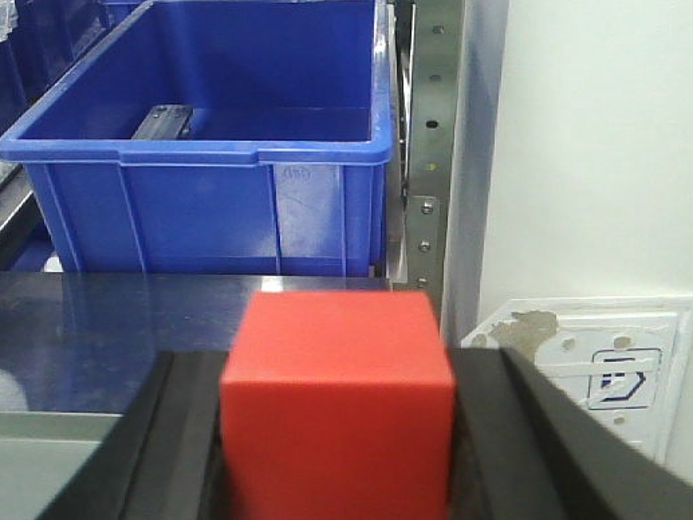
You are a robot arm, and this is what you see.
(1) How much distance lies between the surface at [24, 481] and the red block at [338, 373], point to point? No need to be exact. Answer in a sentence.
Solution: The Euclidean distance from the surface at [24, 481] to the red block at [338, 373] measures 42 cm.
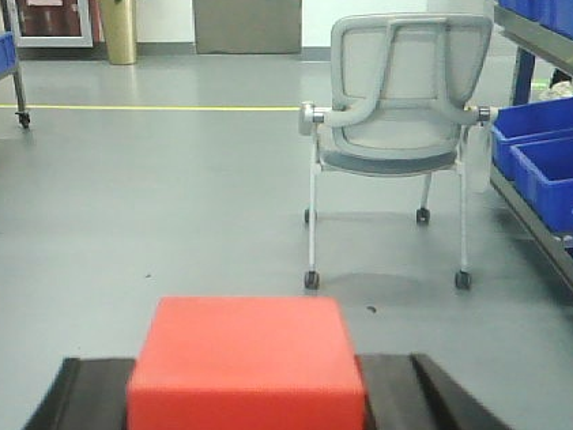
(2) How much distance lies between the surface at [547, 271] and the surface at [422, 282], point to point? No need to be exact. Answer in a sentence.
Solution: The Euclidean distance from the surface at [547, 271] to the surface at [422, 282] measures 41 cm.
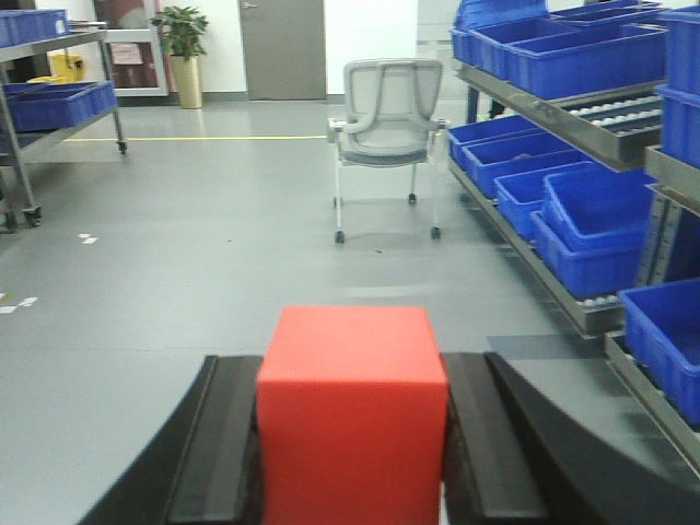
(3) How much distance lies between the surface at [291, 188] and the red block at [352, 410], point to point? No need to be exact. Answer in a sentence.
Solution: The Euclidean distance from the surface at [291, 188] to the red block at [352, 410] measures 322 cm.
